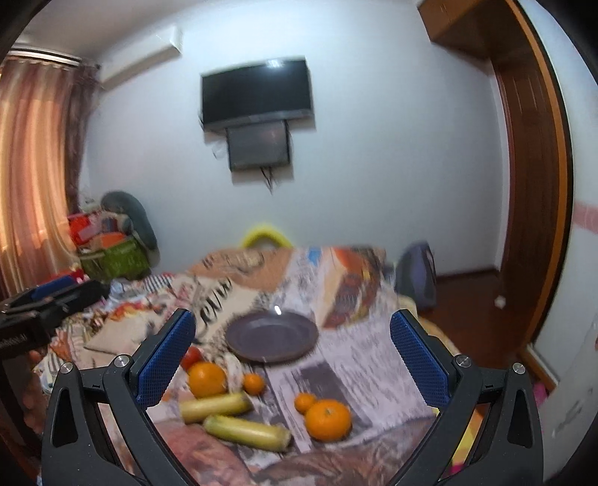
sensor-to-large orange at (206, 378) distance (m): 0.29
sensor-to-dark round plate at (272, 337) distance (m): 0.46
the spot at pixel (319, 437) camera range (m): 0.22
